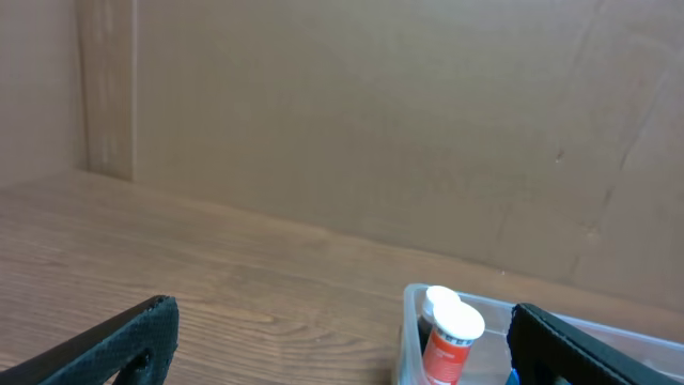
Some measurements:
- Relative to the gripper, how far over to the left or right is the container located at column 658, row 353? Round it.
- 0.30 m right or so.
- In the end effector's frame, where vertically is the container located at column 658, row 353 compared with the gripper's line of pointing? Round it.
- 0.21 m down in the wrist view.
